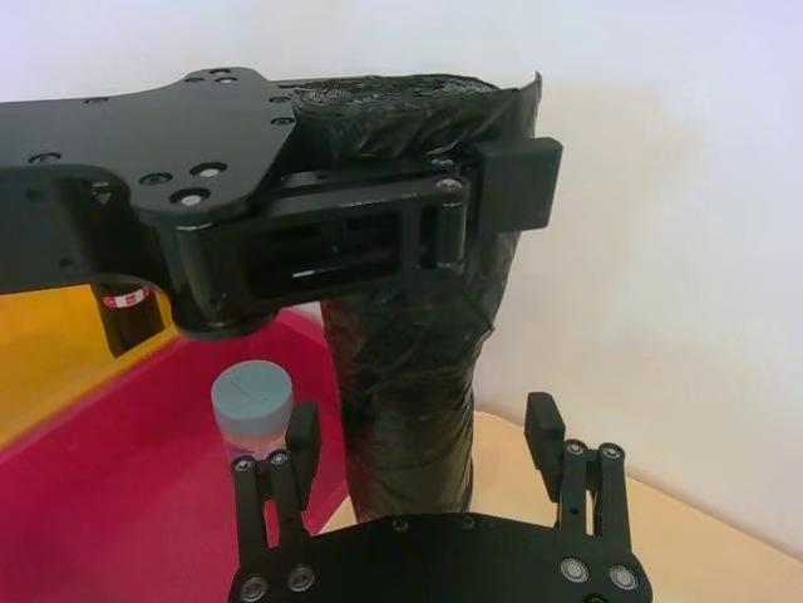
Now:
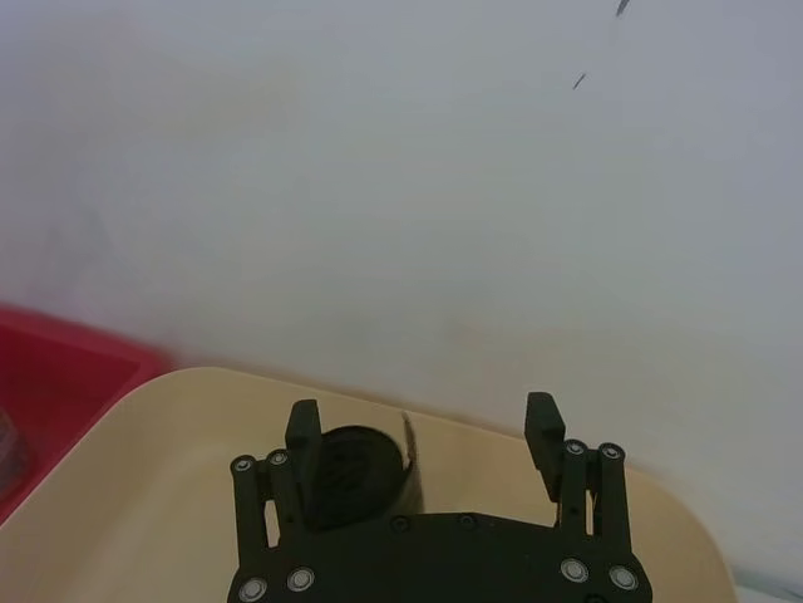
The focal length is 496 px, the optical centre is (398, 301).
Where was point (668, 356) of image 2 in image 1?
out of view
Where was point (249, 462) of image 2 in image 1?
on the gripper
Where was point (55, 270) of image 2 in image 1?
hidden
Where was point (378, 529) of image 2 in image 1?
on the gripper
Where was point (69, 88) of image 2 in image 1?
hidden
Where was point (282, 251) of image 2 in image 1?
[614, 323]
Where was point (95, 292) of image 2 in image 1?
hidden
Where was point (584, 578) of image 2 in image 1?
on the gripper
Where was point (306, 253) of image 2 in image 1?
[643, 330]
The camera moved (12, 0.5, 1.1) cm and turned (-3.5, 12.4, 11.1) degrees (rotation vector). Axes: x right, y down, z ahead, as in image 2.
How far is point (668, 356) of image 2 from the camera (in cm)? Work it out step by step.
In image 1: out of view, so can't triangulate
Estimated depth ≈ 24.9 cm
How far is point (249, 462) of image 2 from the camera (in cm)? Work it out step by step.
In image 1: it moves with the camera, so can't triangulate
Estimated depth ≈ 14.6 cm
